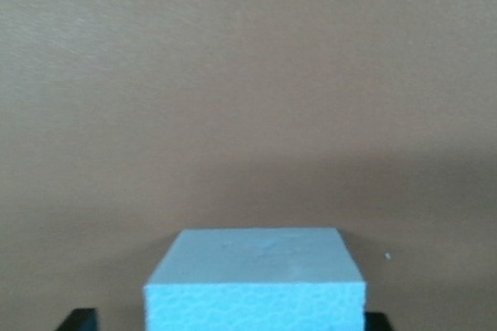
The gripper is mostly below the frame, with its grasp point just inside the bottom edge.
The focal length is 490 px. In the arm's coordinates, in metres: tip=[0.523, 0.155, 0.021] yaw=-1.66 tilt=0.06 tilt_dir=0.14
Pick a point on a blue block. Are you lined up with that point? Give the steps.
Blue block: at (253, 329)
Spot straight below the gripper: (234, 326)
Gap right in the picture: about 0.009 m
Gap up in the picture: about 0.016 m
Picture right, in the arm's axes = (cos(yaw), sin(yaw)) = (cos(-1.66), sin(-1.66)) = (-0.089, -0.996)
Picture up, in the arm's axes = (-sin(yaw), cos(yaw)) = (0.996, -0.089)
Move = gap right * picture right + gap up * picture up = 0.009 * (-0.089, -0.996) + 0.016 * (0.996, -0.089) = (0.015, -0.010) m
Target = tip + move = (0.523, 0.155) + (0.015, -0.010) = (0.538, 0.145) m
Length of the move = sqrt(0.015^2 + (-0.010)^2) = 0.018 m
Lined up (within 0.02 m)? 0.018 < 0.02, so yes
